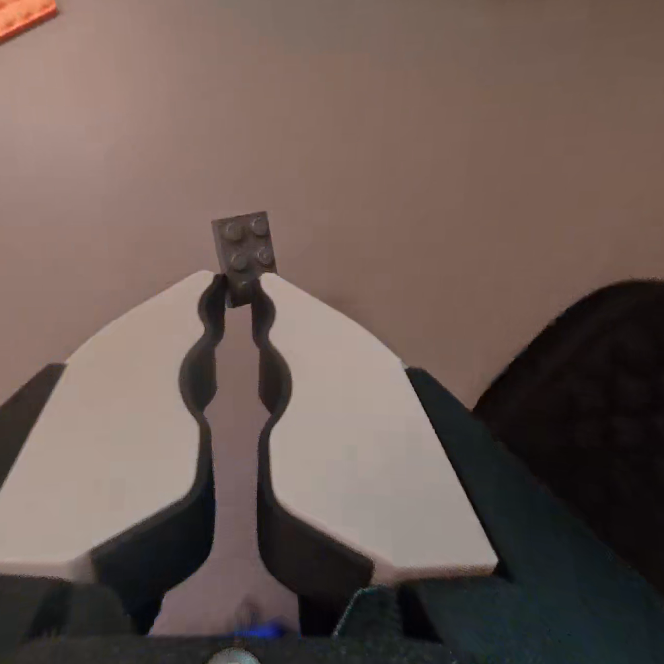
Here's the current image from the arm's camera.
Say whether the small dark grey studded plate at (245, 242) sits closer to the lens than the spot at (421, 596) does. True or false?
False.

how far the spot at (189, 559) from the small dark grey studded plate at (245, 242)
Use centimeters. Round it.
10

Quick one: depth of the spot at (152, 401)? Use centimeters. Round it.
8

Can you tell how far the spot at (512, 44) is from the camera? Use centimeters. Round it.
22

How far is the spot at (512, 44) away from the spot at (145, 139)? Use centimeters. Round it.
15

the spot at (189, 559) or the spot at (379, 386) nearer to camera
spot at (189, 559)

